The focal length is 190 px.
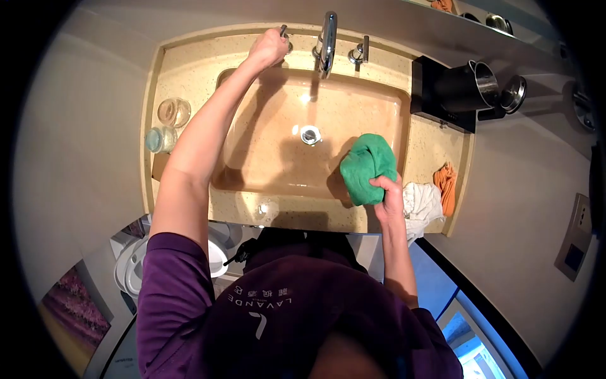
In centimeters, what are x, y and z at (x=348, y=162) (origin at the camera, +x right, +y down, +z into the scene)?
(8.1, -5.7, 39.9)

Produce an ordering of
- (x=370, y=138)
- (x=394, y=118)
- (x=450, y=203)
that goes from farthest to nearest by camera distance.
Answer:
(x=394, y=118), (x=450, y=203), (x=370, y=138)

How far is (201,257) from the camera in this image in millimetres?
186

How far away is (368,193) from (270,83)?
0.45 m

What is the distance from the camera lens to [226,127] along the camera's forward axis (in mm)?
280

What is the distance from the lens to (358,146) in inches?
16.81

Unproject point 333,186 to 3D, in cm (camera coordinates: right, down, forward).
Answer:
(7.9, -1.3, 62.7)

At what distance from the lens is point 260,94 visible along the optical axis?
0.56 metres

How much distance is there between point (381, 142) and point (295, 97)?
0.32 metres

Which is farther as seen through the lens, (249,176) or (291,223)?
(249,176)

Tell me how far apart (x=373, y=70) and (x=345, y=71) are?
0.08 meters

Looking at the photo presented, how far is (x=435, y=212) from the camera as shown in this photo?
0.52 metres

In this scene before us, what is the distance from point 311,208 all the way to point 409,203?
0.980 ft

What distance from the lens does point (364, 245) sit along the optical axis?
149.3 centimetres

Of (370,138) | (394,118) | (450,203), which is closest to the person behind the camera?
(370,138)

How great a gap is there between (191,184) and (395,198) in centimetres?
35.9

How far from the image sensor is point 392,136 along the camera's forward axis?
0.60 m

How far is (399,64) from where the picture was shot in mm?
446

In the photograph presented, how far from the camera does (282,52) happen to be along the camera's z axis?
0.30m

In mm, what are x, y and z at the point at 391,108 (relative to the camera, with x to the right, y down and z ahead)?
(284, -281, 584)

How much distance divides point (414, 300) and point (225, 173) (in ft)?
2.17

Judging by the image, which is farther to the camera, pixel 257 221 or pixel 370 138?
pixel 257 221

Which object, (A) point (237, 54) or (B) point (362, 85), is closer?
(A) point (237, 54)
